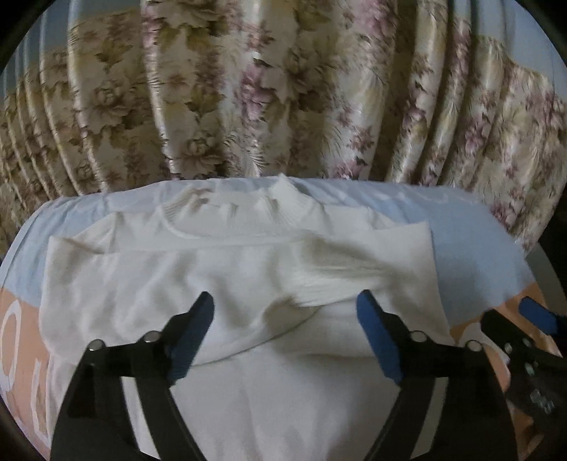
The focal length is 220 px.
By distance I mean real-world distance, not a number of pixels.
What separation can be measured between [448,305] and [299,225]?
0.183 metres

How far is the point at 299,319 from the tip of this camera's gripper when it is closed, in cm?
3.8

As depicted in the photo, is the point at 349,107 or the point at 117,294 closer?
the point at 117,294

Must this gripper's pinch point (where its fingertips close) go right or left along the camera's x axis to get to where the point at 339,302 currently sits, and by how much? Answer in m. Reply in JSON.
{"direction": "right", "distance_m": 0.045}

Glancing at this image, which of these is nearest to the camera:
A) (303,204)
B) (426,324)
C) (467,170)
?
(426,324)

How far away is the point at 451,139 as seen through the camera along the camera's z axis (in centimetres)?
37.0

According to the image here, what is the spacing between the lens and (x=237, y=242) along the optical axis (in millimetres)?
212

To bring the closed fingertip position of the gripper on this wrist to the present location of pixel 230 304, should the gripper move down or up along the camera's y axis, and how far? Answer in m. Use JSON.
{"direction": "down", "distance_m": 0.020}

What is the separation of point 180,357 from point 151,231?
0.194 meters

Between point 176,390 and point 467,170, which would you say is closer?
point 176,390

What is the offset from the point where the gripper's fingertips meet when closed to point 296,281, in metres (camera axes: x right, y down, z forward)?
(0.011, 0.006, 0.051)

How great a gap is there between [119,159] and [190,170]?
206mm

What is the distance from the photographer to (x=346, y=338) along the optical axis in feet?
0.475

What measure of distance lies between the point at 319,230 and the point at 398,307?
0.364 ft

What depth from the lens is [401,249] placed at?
193 millimetres

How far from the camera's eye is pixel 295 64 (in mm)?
335

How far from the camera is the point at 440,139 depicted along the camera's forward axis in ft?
1.254

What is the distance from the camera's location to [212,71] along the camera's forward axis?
14.66 inches

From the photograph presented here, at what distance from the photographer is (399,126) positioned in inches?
16.29

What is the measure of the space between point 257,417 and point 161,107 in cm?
52.4

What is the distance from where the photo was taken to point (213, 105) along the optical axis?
0.433m

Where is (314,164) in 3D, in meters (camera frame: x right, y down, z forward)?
(0.077, -0.176, 0.541)

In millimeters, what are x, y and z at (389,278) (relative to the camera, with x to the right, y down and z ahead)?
(92, 40, 172)

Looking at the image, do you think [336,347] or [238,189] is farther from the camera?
[238,189]

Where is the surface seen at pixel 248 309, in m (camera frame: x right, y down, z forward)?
(-0.027, 0.057, 0.156)

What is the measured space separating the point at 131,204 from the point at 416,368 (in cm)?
35.0

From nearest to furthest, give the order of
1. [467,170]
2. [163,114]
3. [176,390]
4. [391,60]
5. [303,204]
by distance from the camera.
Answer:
[176,390], [303,204], [391,60], [163,114], [467,170]
